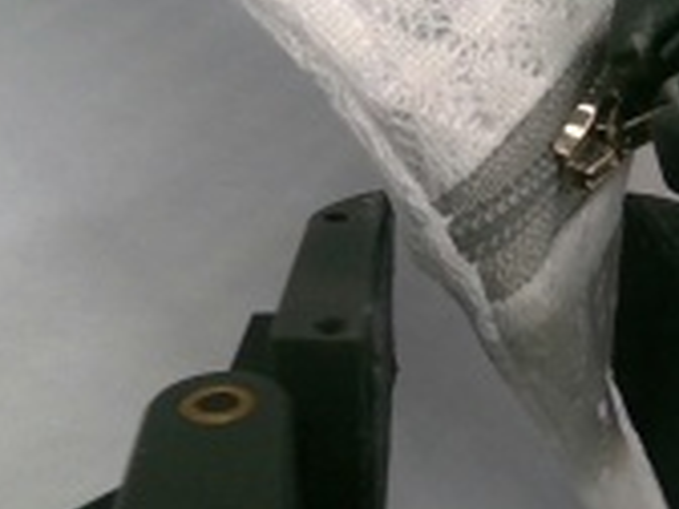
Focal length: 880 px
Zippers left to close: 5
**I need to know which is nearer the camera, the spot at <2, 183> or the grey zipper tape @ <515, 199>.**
The grey zipper tape @ <515, 199>

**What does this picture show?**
It shows a black gripper beside a white, net-like fabric item with a grey zipper, against a plain grey background.

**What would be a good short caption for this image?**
Black gripper beside zippered white fabric

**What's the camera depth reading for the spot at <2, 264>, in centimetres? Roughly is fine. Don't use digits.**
Eleven centimetres

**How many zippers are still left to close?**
There are 5 zippers left to close.

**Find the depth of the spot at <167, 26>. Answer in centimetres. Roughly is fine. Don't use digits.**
Twelve centimetres

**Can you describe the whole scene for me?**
A white, mesh-like piece of fabric with a grey zipper and a shiny metal slider hangs on the right side of the view. Black gripper parts reach in from the bottom, and more dark parts are visible along the right edge. The background is a plain, blurry grey surface.

